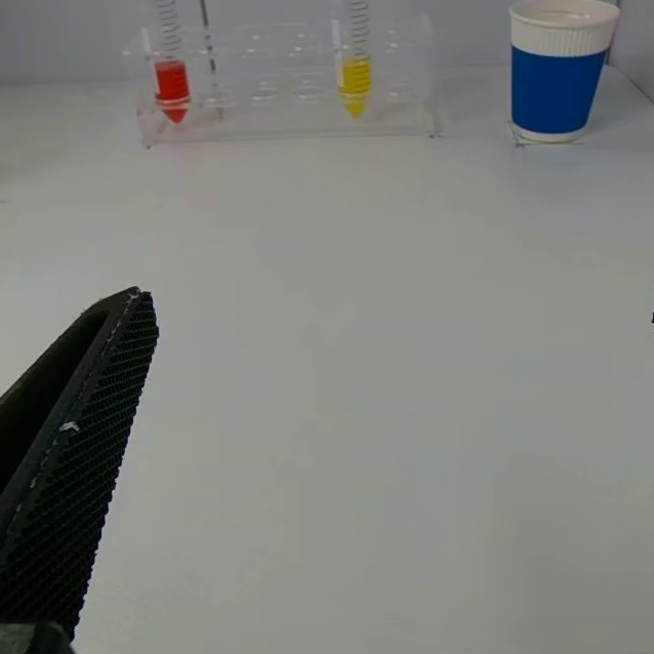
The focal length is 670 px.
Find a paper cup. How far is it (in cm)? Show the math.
Location: (561, 33)
Endpoints: (512, 69), (601, 69)
Size in the image = 601 - 512 = 89 px
Real size: about 6.3 cm
Depth = focal length * real size / size in the image = 670 * 6.3 / 89 = 47.4 cm
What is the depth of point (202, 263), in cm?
39.9
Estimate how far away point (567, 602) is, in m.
0.223
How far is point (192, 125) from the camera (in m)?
0.552
